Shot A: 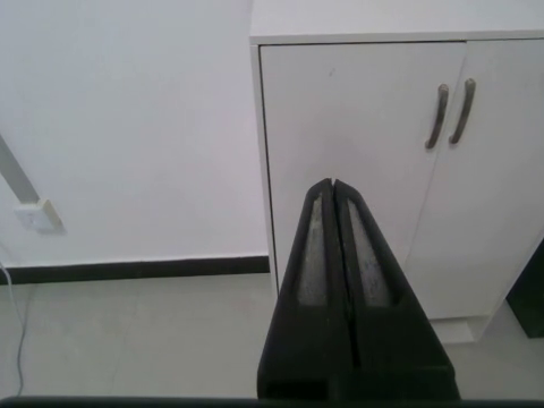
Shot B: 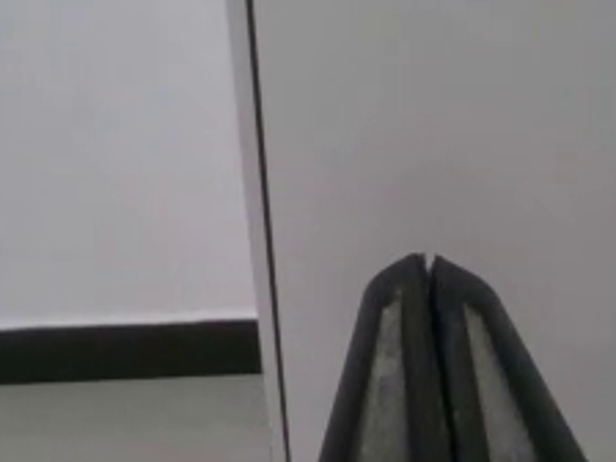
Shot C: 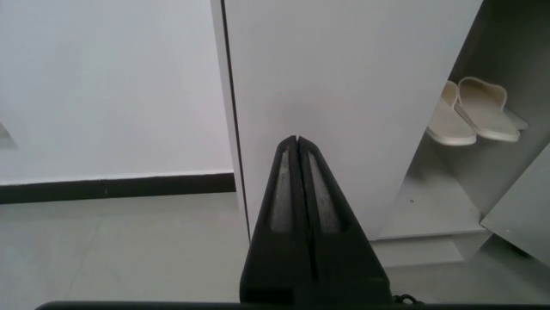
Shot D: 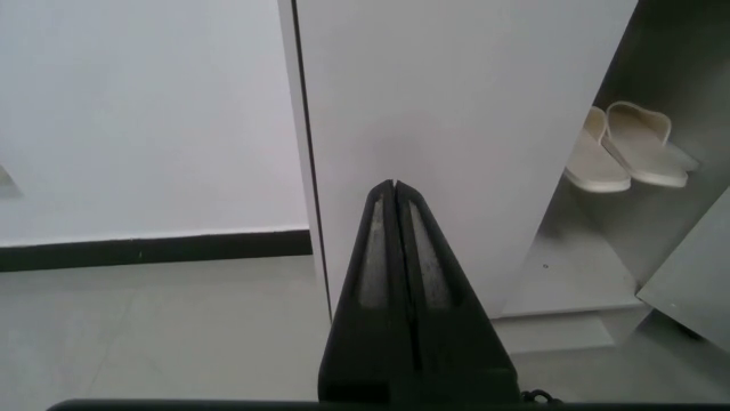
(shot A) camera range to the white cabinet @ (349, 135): 429 millimetres
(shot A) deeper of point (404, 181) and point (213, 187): point (213, 187)
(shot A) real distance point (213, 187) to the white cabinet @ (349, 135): 429 millimetres
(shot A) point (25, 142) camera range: 731 millimetres
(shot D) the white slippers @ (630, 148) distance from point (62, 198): 796 millimetres
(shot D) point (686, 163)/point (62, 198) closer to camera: point (686, 163)
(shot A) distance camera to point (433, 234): 550 millimetres
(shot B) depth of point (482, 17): 380 millimetres
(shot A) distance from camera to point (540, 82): 393 millimetres
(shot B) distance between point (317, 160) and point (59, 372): 484 millimetres
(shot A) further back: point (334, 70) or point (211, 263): point (211, 263)
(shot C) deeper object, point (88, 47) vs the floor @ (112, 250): the floor @ (112, 250)
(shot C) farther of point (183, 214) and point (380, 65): point (183, 214)
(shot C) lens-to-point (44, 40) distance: 456 millimetres
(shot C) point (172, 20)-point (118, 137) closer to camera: point (172, 20)
